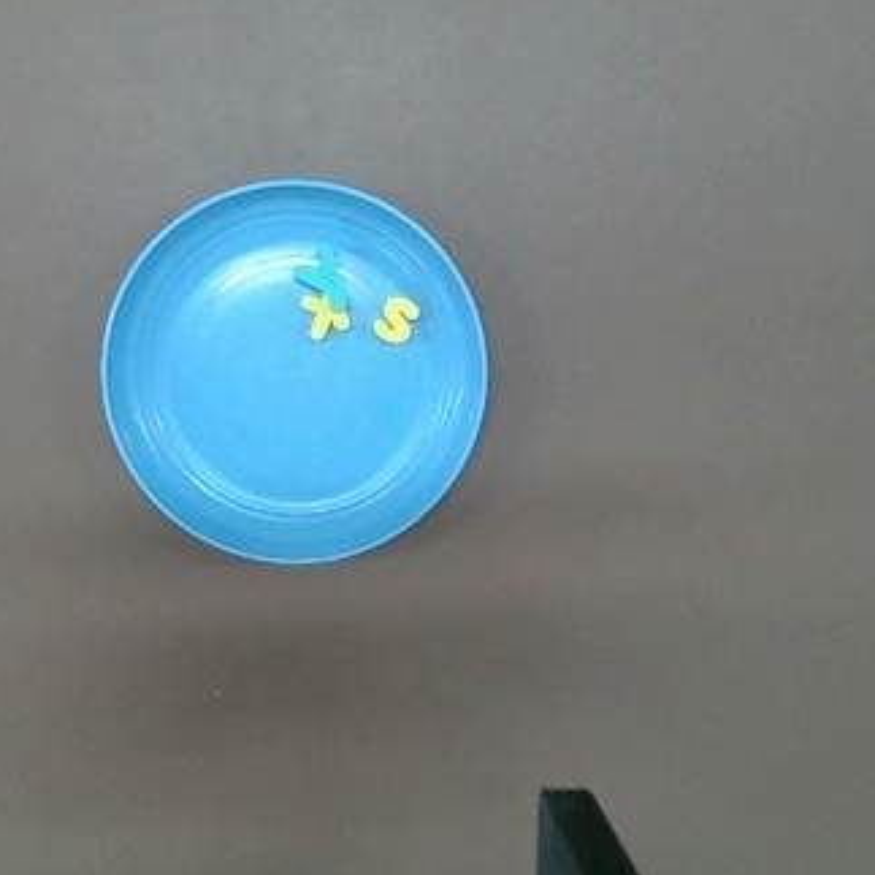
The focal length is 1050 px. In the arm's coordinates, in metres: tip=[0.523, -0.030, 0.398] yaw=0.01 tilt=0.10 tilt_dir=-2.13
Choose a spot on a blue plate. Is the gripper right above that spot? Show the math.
Blue plate: pixel (285, 432)
Where the gripper would land: (318, 405)
Gap right in the image ≈ -0.018 m
Gap up in the image ≈ -0.014 m
Image right, in the arm's axes = (cos(yaw), sin(yaw)) = (cos(0.01), sin(0.01)) = (1.000, 0.010)
Image up, in the arm's axes = (-sin(yaw), cos(yaw)) = (-0.010, 1.000)
Move = gap right × image right + gap up × image up = -0.018 × (1.000, 0.010) + (-0.014) × (-0.010, 1.000) = (-0.018, -0.014) m
Goal = tip + move = (0.523, -0.030) + (-0.018, -0.014) = (0.505, -0.044) m
Distance to move = √((-0.018)² + (-0.014)²) = 0.023 m
Lined up (within 0.02 m)? 0.023 ≥ 0.02, so no
